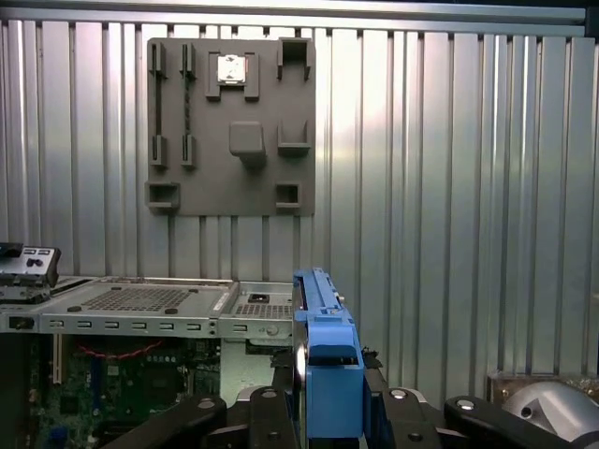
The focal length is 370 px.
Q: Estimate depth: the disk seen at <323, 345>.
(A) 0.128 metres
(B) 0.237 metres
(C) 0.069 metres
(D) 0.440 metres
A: A
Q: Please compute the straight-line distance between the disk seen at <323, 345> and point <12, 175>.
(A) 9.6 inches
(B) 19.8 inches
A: B
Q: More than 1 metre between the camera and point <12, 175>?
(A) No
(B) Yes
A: A
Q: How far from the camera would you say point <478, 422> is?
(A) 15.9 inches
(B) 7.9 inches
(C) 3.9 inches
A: C
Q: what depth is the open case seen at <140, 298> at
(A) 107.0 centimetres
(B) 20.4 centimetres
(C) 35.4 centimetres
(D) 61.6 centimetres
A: C
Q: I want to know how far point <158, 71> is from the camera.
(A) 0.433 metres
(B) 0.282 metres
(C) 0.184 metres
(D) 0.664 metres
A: A
